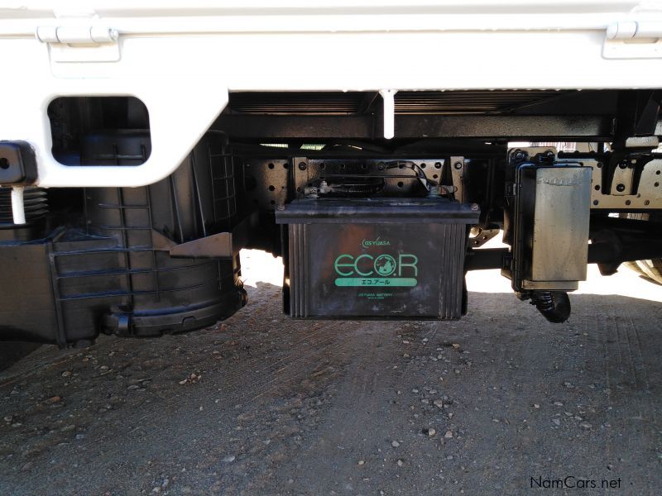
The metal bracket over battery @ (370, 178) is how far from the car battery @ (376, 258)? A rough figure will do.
28 centimeters

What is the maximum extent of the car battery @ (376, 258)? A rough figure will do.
29 centimeters

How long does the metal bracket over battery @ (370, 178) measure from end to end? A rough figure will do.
33 centimeters

